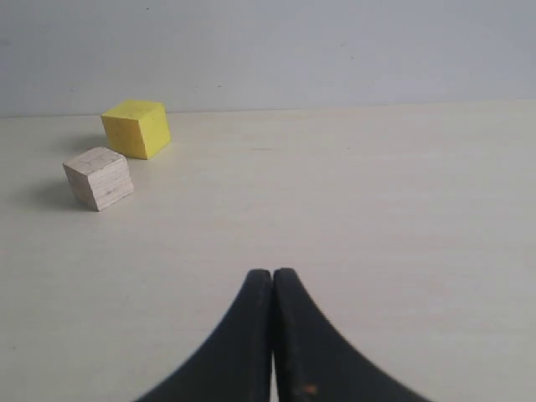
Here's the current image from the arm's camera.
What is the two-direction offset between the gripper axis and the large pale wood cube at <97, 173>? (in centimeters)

left by 18.3, then down by 7.4

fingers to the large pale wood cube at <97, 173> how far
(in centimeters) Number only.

38.6

